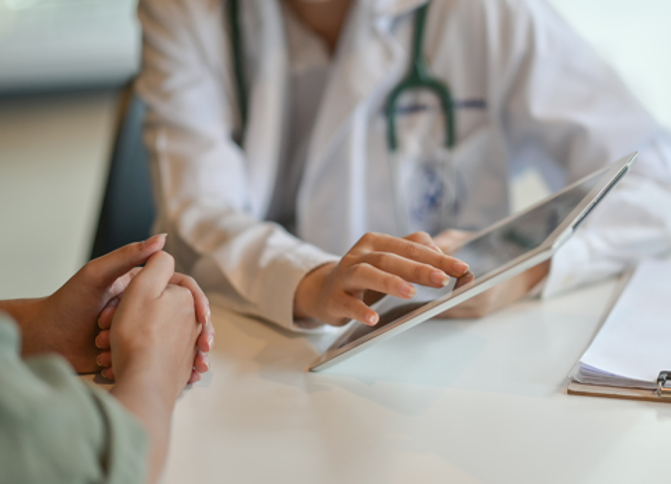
Tell me the distance from the viewpoint to the tablet at pixel (487, 262). (in mm) -> 731 mm
